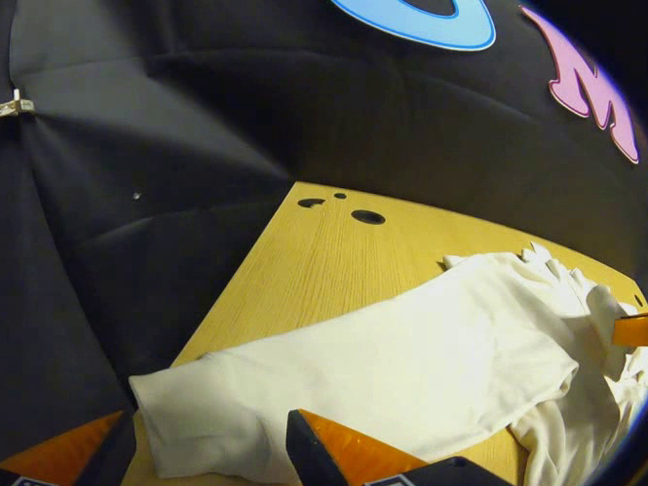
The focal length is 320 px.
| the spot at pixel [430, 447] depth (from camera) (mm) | 165 |
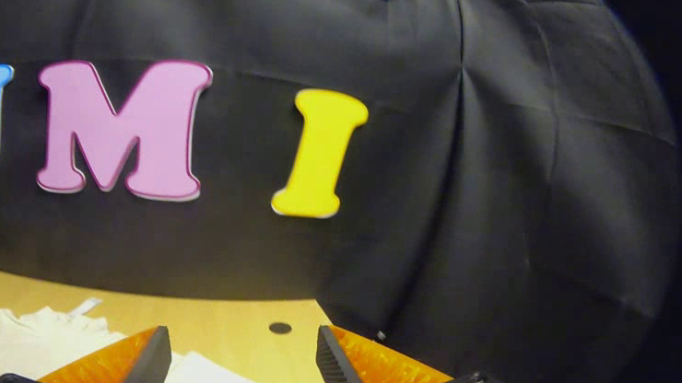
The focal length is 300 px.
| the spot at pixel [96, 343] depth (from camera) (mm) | 339 |
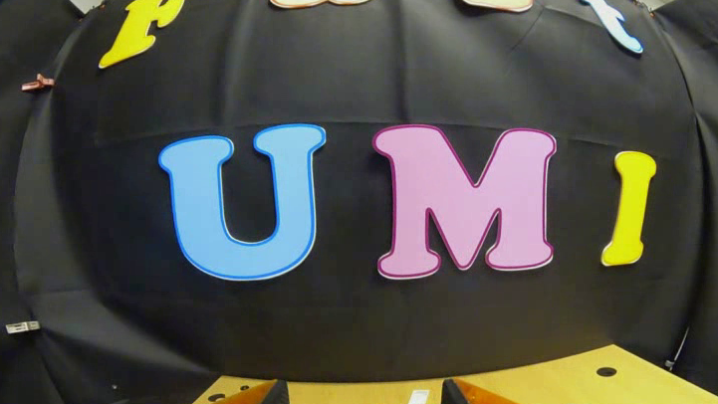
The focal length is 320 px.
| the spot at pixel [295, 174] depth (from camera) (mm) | 569 |
